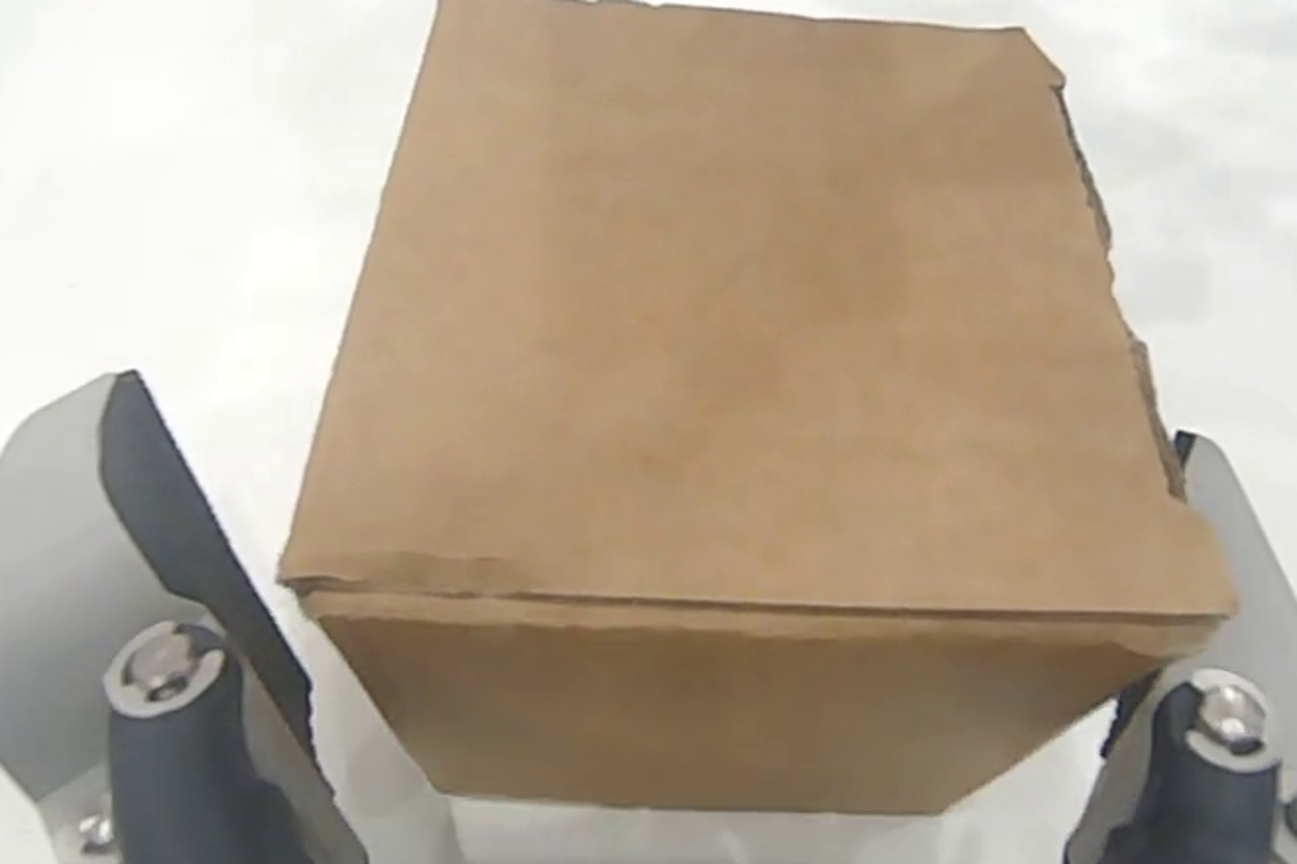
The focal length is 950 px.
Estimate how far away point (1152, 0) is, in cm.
28.0
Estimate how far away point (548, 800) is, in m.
0.14
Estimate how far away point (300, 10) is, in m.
0.24
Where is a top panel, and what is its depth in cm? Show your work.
Pixel: (721, 372)
Edges: (360, 285), (1126, 331)
Span in the image = sqrt((1126 - 360)^2 + (331 - 285)^2) = 767 px
True span: about 7.9 cm
Distance from the camera = focal length * true span / span in the image = 950 * 7.9 / 767 = 9.8 cm
